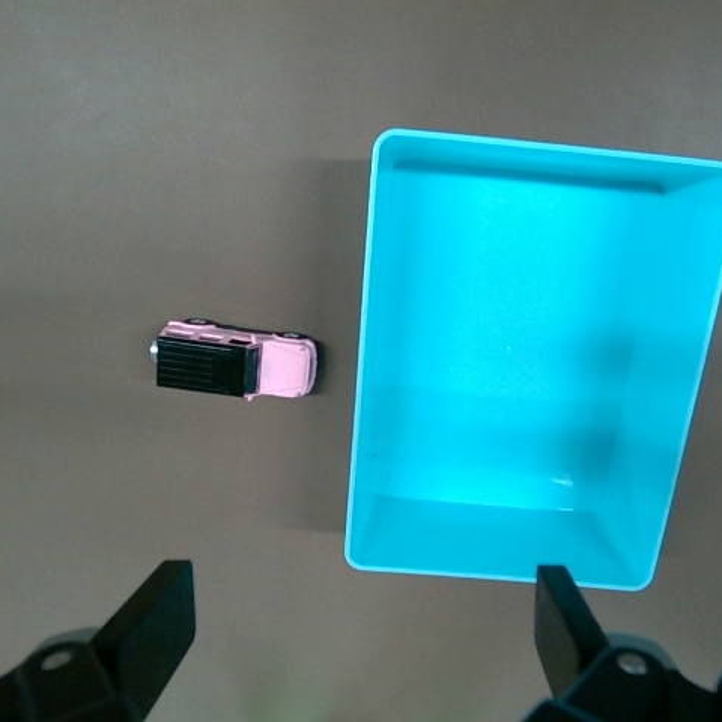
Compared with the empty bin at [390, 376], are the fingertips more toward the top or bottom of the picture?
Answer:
bottom
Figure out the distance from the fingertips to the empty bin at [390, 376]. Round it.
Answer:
34 centimeters
